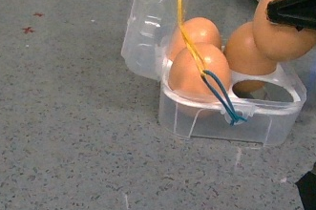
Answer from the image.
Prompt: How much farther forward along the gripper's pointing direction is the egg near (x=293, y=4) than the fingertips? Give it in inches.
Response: 5.3

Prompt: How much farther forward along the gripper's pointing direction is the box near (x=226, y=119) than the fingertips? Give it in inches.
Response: 5.1

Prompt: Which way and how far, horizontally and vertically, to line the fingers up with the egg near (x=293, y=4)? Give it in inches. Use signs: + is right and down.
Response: 3.7, -0.3

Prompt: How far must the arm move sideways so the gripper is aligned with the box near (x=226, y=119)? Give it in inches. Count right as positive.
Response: 2.6

